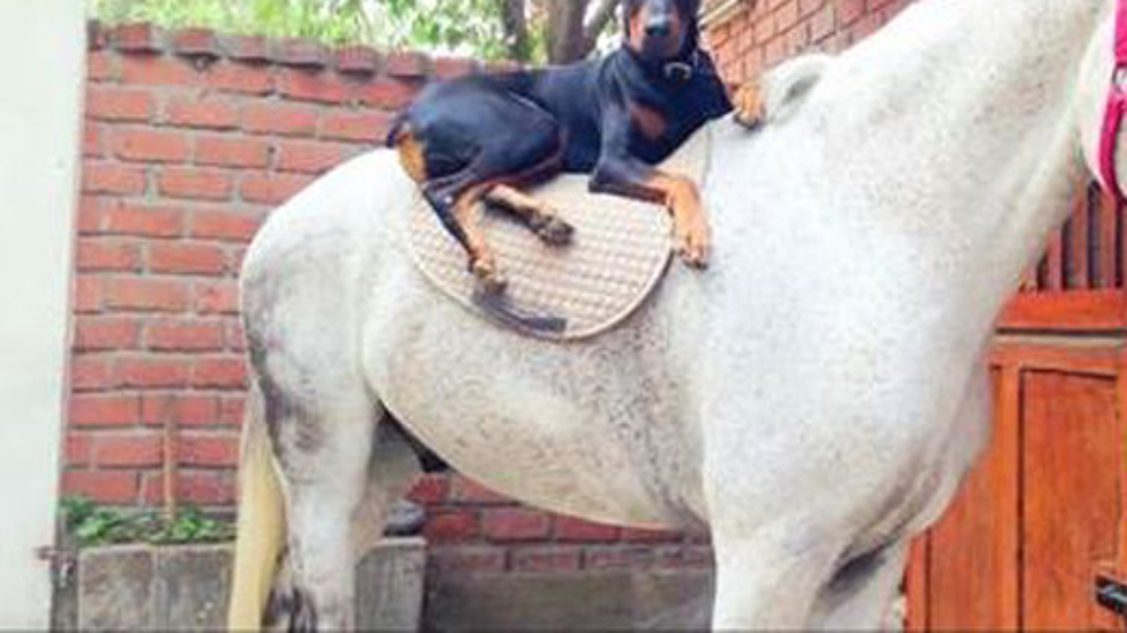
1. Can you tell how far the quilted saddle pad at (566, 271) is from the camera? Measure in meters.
3.73 m
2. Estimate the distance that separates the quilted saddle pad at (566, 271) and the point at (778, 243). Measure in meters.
0.44 m
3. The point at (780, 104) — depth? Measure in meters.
3.77 m
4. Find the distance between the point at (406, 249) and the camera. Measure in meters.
3.96 m
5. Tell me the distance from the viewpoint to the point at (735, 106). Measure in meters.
3.81 m
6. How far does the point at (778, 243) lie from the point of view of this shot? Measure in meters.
3.56 m
